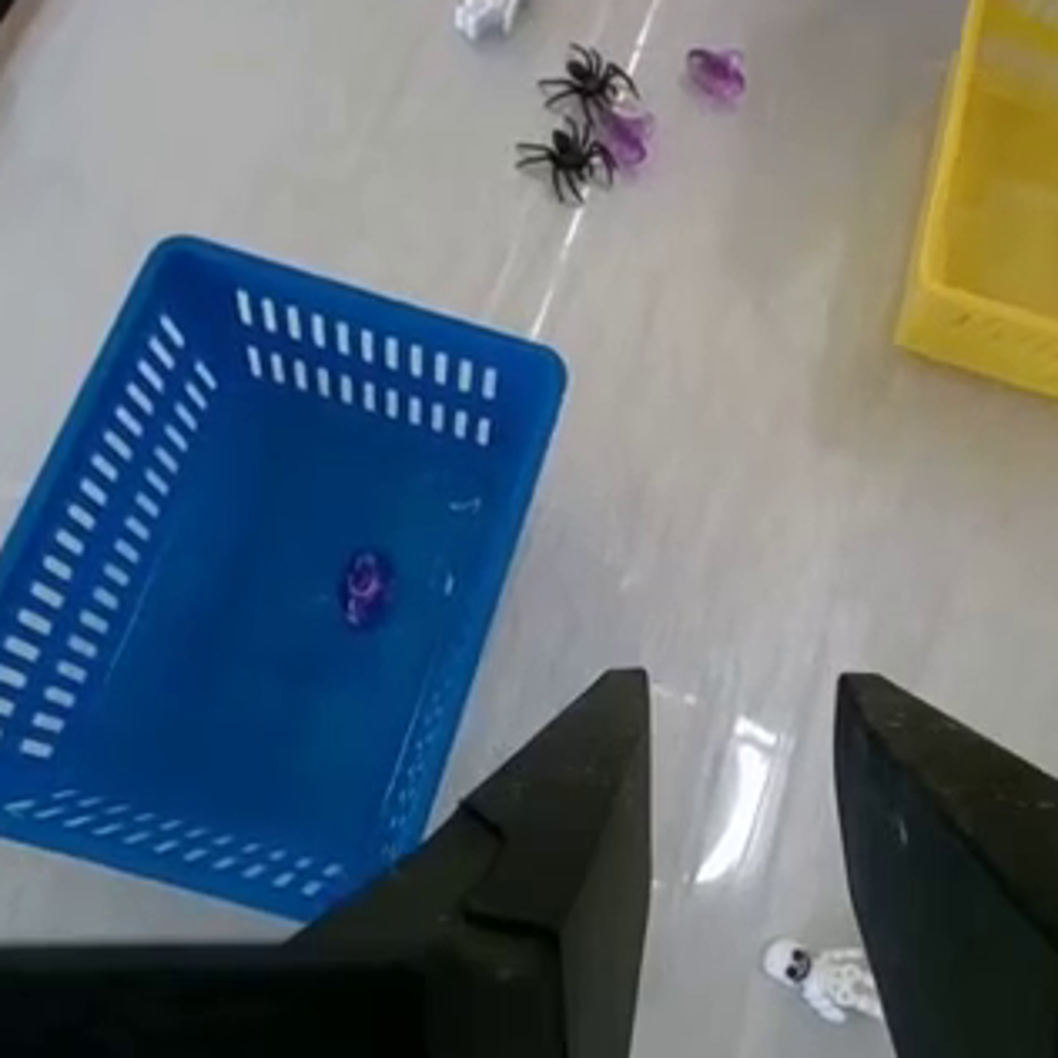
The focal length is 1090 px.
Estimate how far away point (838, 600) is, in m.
0.342
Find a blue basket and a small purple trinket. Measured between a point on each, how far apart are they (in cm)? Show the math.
Blue basket: at (189, 734), depth: about 29.8 cm
Small purple trinket: at (711, 65), depth: about 39.4 cm
Offset in the image plane: about 27.1 cm
Depth offset = 39.4 - 29.8 = 9.6 cm
Straight-line distance = sqrt(offset in the image plane^2 + depth offset^2) = sqrt(27.1^2 + 9.6^2) = 28.8 cm
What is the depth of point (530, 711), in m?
0.317
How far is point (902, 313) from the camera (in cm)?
35.6
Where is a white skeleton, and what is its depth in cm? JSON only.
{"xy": [828, 972], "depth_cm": 30.4}
